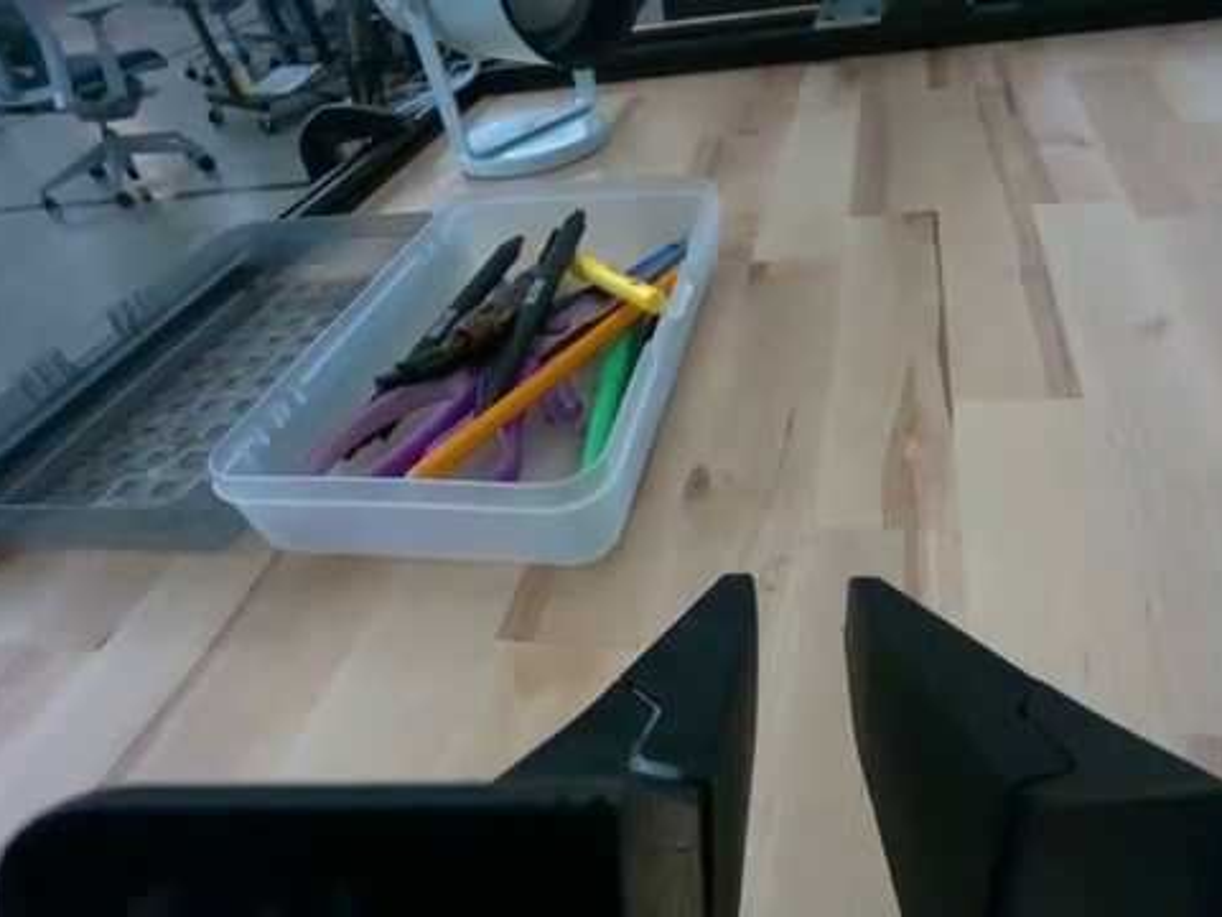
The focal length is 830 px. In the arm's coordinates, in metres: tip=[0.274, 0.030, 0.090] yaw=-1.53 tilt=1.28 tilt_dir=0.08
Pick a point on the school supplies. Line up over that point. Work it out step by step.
School supplies: pixel (515, 357)
Spot straight below the gripper: below the picture
Offset right in the picture ≈ -0.097 m
Offset up in the picture ≈ 0.191 m
Picture right, in the arm's axes = (cos(yaw), sin(yaw)) = (cos(-1.53), sin(-1.53)) = (0.041, -0.999)
Picture up, in the arm's axes = (-sin(yaw), cos(yaw)) = (0.999, 0.041)
Move = offset right * picture right + offset up * picture up = -0.097 * (0.041, -0.999) + 0.191 * (0.999, 0.041) = (0.187, 0.105) m
New position = tip + move = (0.274, 0.030) + (0.187, 0.105) = (0.461, 0.135) m
Distance to move = sqrt(0.187^2 + 0.105^2) = 0.214 m
Lined up to begin with (within 0.02 m)? 0.214 >= 0.02, so no
